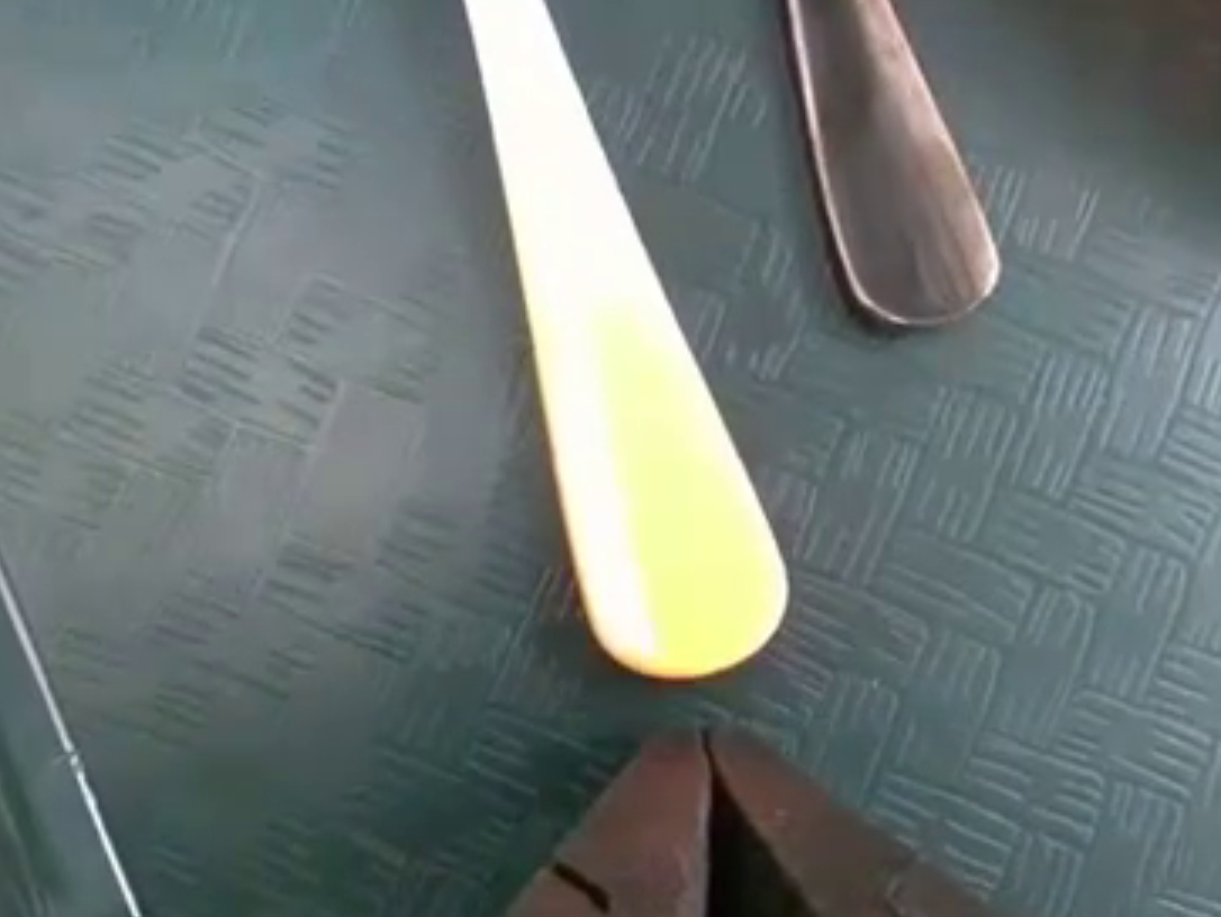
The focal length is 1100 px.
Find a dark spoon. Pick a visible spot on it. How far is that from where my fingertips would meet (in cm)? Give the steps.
Where the fingertips would meet: pixel (717, 767), depth ≈ 10.9 cm
Dark spoon: pixel (898, 197), depth ≈ 11.6 cm
Ahead = object depth - fingertip depth = 11.6 - 10.9 = 0.7 cm
Right of the fingertips ≈ 2.0 cm
Down from the fingertips ≈ -5.9 cm
Distance = √(ahead² + right² + down²) = √(0.7² + 2.0² + (-5.9)²) = 6.3 cm
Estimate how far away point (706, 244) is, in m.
0.116
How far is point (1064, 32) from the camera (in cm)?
11.9
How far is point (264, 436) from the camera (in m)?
0.113
